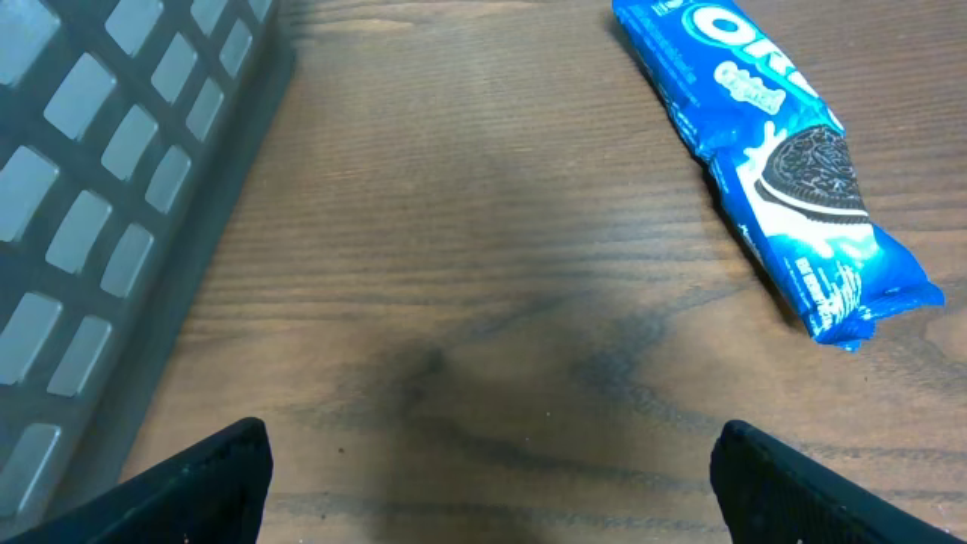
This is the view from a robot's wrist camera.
Is the gripper going to be short of the oreo pack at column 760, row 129 even after moving 7 cm in the direction it points? Reply YES or NO.

YES

how much sideways and how much vertical for the gripper to target the large grey plastic basket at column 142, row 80
Use cm.

11.9 cm to the left and 5.8 cm up to line up with the large grey plastic basket.

Q: lateral offset of the oreo pack from the end effector's fingertips. Use cm.

Maybe 10.9 cm to the right.

